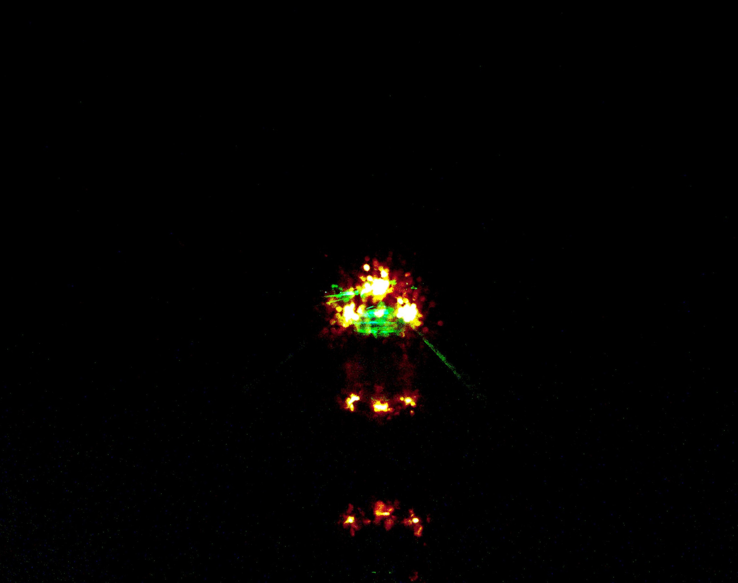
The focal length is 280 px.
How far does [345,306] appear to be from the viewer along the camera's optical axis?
7.42 meters

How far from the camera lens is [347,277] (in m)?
7.39

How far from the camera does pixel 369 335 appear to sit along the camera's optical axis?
24.1ft

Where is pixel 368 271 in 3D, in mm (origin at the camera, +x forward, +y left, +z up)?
(7372, 146, 486)

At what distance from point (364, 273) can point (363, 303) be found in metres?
0.78

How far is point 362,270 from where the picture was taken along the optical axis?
24.3 ft

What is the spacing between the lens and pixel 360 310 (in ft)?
24.1

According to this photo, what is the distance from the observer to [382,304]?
7354 mm

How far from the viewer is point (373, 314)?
7.35 metres

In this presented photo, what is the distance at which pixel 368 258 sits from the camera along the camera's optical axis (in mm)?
7328

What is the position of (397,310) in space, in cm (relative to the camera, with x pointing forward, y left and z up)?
(735, -61, -53)

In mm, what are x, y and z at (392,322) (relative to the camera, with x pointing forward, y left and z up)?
(7294, -487, -855)

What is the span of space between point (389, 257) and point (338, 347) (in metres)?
2.77

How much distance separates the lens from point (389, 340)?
737cm
